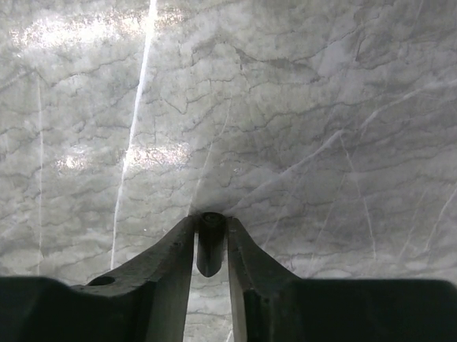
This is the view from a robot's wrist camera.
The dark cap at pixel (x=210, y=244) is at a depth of 0.147 m.
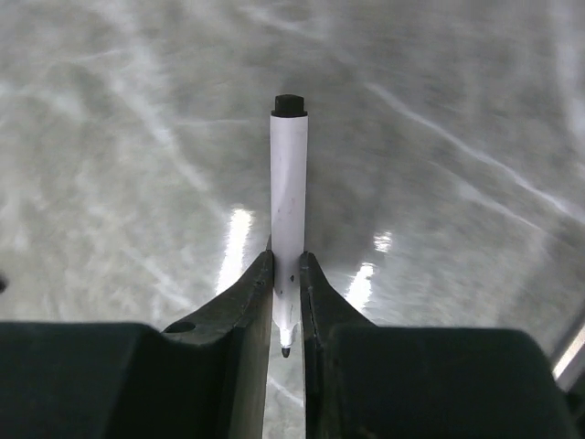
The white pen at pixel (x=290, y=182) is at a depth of 0.125 m.
